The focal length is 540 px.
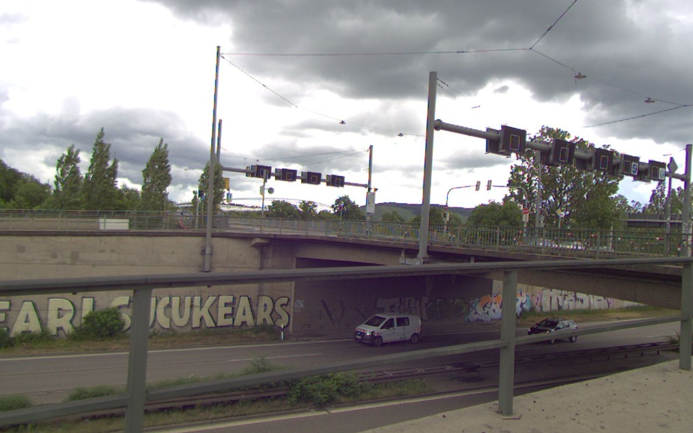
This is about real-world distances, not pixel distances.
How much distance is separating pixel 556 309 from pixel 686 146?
21591mm

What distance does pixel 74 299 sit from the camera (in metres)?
30.1

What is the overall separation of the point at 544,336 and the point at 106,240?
31.6m

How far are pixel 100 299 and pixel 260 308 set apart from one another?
10680 mm

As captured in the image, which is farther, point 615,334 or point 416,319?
point 615,334

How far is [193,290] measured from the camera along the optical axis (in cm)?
3425

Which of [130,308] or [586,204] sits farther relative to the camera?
[586,204]

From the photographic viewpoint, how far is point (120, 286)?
3156cm

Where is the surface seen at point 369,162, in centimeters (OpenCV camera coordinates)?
(260, -616, 6466)

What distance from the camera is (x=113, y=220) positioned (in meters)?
37.4

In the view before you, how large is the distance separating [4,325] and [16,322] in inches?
24.7

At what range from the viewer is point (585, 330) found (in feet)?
150

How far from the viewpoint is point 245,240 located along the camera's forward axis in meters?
36.3

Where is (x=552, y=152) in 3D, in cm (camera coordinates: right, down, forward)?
(1129, -340, 3084)

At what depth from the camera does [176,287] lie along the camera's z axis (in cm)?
3352

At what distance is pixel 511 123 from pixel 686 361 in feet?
63.6

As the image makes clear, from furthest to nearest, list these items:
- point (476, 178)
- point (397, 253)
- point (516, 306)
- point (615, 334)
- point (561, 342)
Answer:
point (476, 178) > point (516, 306) > point (615, 334) > point (561, 342) > point (397, 253)

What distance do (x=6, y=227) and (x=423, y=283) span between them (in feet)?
102

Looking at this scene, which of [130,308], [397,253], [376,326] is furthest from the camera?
[376,326]

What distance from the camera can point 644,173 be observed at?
1441 inches

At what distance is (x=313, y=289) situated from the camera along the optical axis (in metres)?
39.2

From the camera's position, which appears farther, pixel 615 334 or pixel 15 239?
pixel 615 334

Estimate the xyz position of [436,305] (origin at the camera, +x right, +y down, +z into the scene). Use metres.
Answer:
(7.67, 7.36, 46.98)
